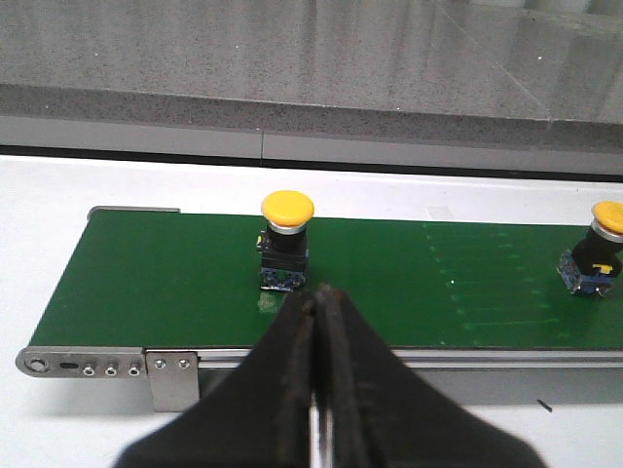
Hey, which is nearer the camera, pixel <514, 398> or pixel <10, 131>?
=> Pixel <514, 398>.
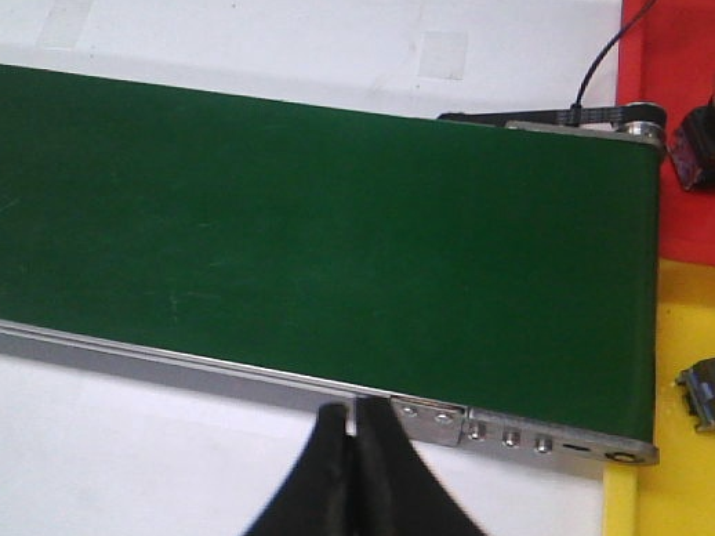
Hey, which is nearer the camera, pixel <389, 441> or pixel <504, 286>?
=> Pixel <389, 441>.
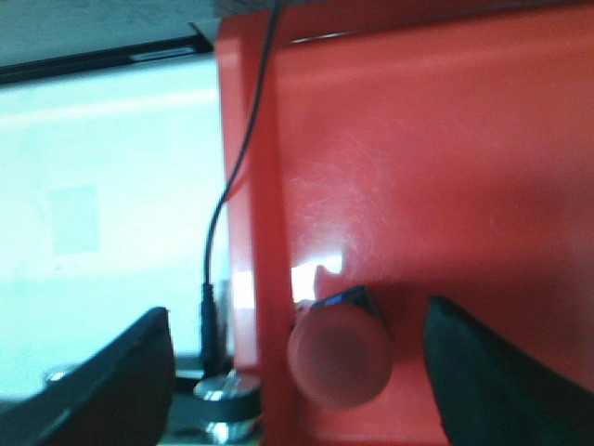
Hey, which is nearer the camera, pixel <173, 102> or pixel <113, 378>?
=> Pixel <113, 378>.
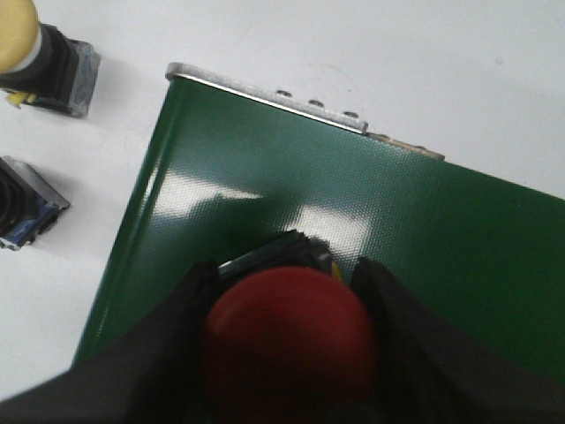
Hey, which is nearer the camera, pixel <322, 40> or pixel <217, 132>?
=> Pixel <217, 132>.
